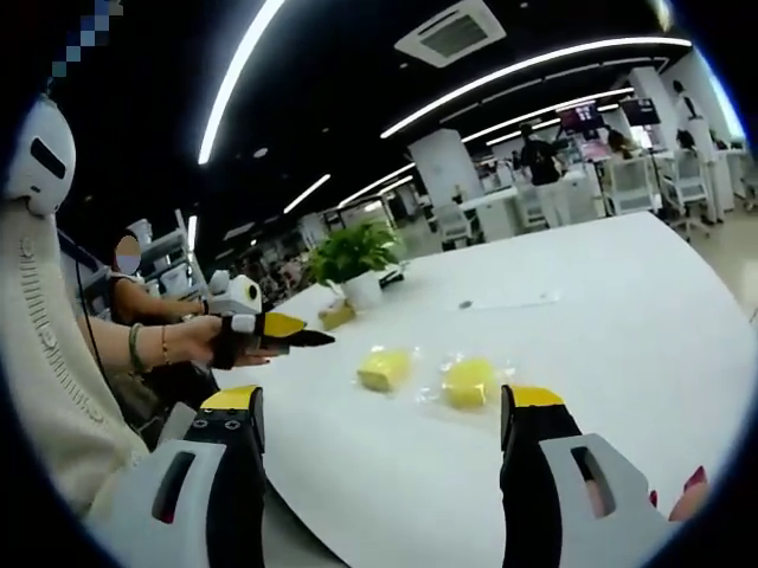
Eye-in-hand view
How much is the distance from the potted plant located at [357, 251] to the square yellow silicone block located at [385, 369], in cm? Leave out the unit.
Answer: 55.1
Width across the square yellow silicone block located at [385, 369], please. [cm] Leave out the unit.
Answer: 10.0
What distance separates the square yellow silicone block located at [385, 369] from the camera, in cm? Leave out the unit.
Answer: 44.6
